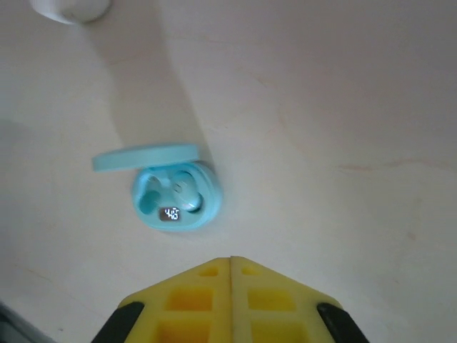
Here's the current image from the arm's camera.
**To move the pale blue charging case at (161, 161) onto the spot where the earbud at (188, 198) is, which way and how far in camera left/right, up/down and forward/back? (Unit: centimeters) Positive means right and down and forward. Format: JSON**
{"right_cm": 1.0, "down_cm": 1.9, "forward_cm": 2.0}

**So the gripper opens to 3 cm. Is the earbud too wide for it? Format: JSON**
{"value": false}

